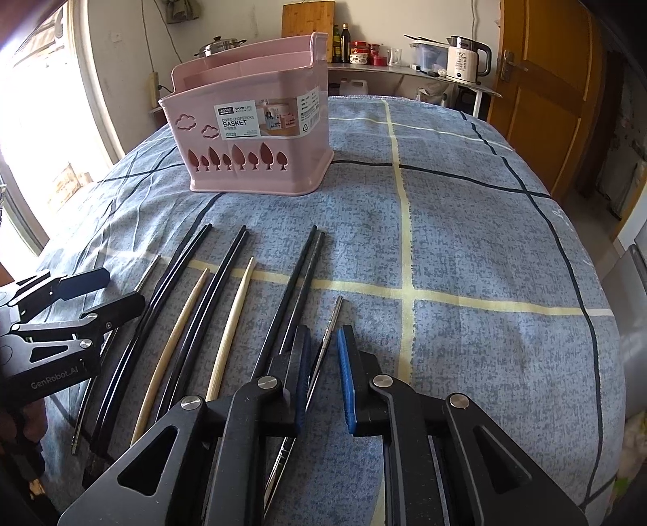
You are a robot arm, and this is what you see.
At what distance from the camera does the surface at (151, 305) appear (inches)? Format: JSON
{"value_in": 5.6}

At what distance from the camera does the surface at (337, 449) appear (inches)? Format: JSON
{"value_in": 3.6}

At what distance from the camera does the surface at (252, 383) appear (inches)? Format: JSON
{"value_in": 3.0}

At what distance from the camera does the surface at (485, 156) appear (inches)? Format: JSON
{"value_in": 9.9}

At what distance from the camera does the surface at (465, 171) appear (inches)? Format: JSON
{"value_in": 8.8}

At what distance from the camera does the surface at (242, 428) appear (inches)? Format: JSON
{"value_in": 2.2}

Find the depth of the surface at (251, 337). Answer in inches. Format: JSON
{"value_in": 5.1}

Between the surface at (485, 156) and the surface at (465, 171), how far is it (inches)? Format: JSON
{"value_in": 3.0}

